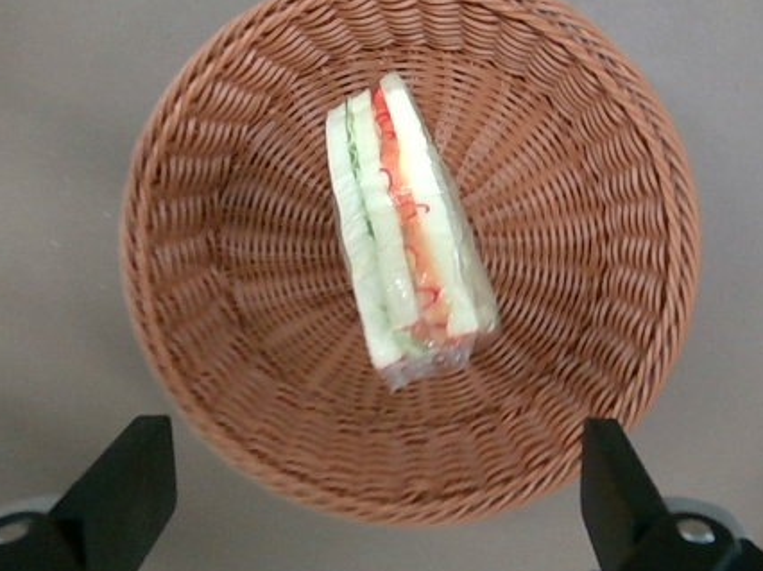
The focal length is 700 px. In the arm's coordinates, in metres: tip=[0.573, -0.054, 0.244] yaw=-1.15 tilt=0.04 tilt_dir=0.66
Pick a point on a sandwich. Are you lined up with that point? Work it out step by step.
Sandwich: pixel (403, 233)
Spot straight below the gripper: (405, 296)
Gap right in the picture ~ -0.002 m
Gap up in the picture ~ 0.023 m
Picture right, in the arm's axes = (cos(yaw), sin(yaw)) = (cos(-1.15), sin(-1.15)) = (0.408, -0.913)
Picture up, in the arm's axes = (-sin(yaw), cos(yaw)) = (0.913, 0.408)
Move = gap right * picture right + gap up * picture up = -0.002 * (0.408, -0.913) + 0.023 * (0.913, 0.408) = (0.020, 0.011) m
Goal = tip + move = (0.573, -0.054) + (0.020, 0.011) = (0.593, -0.043) m
Length of the move = sqrt(0.020**2 + 0.011**2) = 0.023 m
Lined up (within 0.02 m)? 0.023 >= 0.02, so no
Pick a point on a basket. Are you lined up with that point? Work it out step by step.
Basket: pixel (215, 305)
Spot straight below the gripper: (405, 296)
Gap right in the picture ~ -0.113 m
Gap up in the picture ~ -0.033 m
Picture right, in the arm's axes = (cos(yaw), sin(yaw)) = (cos(-1.15), sin(-1.15)) = (0.408, -0.913)
Picture up, in the arm's axes = (-sin(yaw), cos(yaw)) = (0.913, 0.408)
Move = gap right * picture right + gap up * picture up = -0.113 * (0.408, -0.913) + (-0.033) * (0.913, 0.408) = (-0.076, 0.090) m
Goal = tip + move = (0.573, -0.054) + (-0.076, 0.090) = (0.497, 0.036) m
Length of the move = sqrt((-0.076)**2 + 0.090**2) = 0.118 m
Lined up (within 0.02 m)? 0.118 >= 0.02, so no
